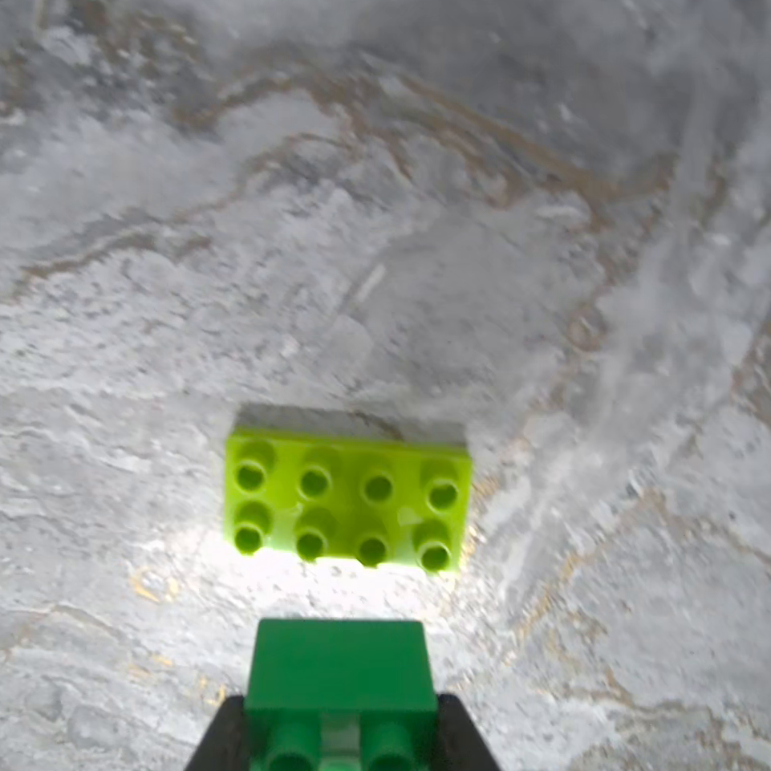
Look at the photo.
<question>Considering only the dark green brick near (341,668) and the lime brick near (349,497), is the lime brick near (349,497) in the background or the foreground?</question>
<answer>the background</answer>
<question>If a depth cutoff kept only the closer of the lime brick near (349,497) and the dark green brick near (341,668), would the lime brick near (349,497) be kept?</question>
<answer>no</answer>
